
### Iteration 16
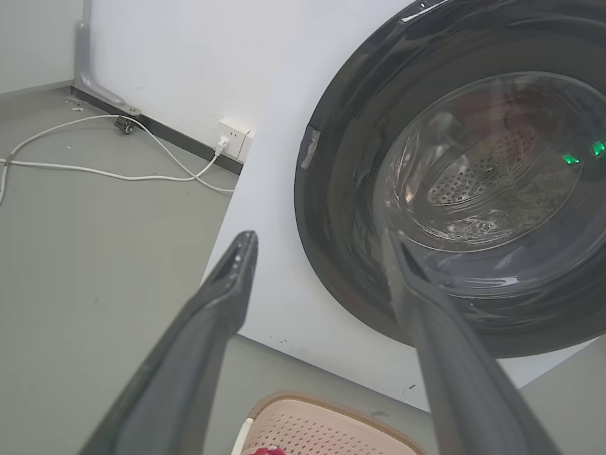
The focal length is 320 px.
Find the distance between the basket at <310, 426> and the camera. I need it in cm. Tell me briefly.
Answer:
Its depth is about 49.4 cm.
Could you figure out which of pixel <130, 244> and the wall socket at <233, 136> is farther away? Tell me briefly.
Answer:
The wall socket at <233, 136>, by depth.

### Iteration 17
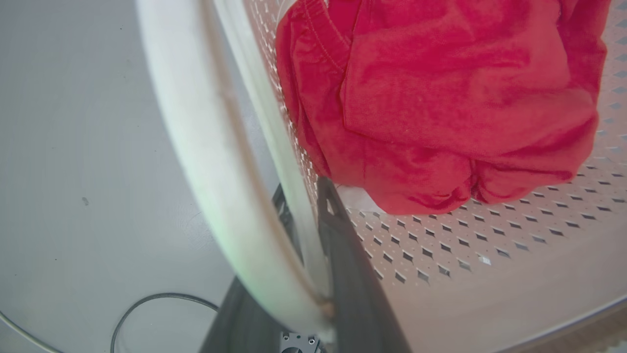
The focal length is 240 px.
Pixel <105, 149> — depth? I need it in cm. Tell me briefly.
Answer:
33.5 cm from the camera.
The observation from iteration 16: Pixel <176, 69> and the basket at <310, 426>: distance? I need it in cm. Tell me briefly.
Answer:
Estimated: 105.7 cm.
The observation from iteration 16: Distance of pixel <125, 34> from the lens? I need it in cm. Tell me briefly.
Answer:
Approximately 98.3 cm.
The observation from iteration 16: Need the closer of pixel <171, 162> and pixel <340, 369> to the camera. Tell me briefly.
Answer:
Pixel <340, 369> is the nearer one.
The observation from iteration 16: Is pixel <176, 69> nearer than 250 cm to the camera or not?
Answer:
yes
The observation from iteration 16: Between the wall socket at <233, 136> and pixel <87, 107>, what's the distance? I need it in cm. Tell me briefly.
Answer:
They're about 52.0 cm apart.
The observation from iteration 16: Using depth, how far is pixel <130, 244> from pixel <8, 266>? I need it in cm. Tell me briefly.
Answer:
I get 21.6 cm.
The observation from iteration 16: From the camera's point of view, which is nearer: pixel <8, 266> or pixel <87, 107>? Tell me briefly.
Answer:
Pixel <8, 266>, I think.
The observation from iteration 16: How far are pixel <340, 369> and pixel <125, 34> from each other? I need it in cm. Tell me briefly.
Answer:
Best guess: 113.3 cm.
